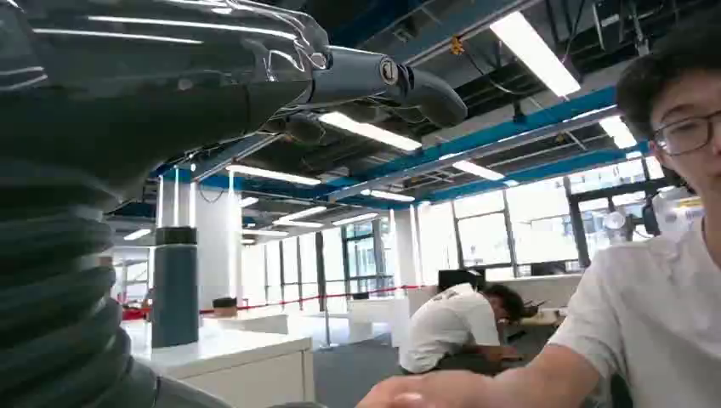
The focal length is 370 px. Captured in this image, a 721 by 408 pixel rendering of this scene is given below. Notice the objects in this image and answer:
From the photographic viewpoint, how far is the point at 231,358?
46.3 cm

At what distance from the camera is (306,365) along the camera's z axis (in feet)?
1.719

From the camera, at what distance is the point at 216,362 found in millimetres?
450
